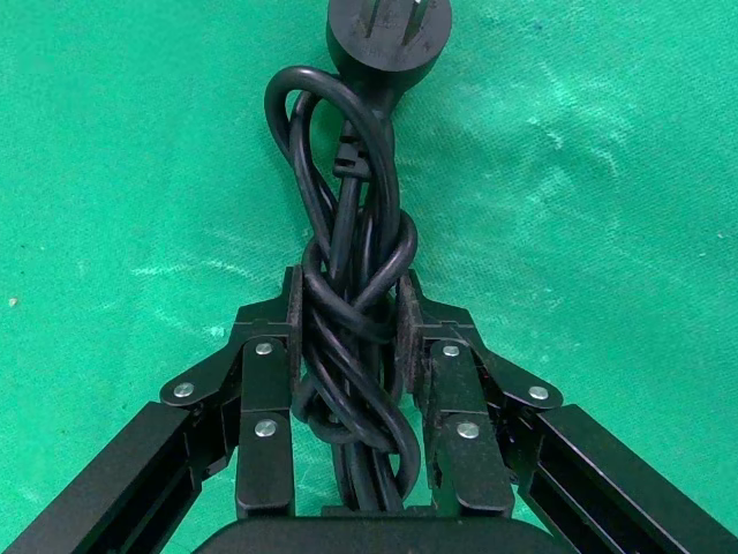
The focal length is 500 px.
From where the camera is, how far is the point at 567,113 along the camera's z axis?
168 millimetres

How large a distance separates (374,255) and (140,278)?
8.0 centimetres

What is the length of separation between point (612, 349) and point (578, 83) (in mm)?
89

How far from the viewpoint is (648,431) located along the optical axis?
0.185 meters

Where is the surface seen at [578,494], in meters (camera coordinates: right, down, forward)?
(0.040, 0.042, 0.099)

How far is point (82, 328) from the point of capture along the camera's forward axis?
16.4 centimetres

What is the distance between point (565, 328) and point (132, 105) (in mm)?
163

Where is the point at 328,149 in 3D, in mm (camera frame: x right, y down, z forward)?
(-14, -42, 164)

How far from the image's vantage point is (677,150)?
171 millimetres

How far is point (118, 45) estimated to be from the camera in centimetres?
15.1

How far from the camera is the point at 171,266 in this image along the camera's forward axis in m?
0.163

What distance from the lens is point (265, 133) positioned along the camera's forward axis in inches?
6.28

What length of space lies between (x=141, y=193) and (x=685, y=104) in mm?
177

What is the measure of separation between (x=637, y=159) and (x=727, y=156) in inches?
1.09

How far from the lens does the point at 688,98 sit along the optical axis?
16.8 cm

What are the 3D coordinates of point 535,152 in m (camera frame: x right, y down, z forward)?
(0.054, -0.040, 0.170)

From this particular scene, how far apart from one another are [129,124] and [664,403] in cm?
20.5

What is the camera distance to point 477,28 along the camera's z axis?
0.530 ft
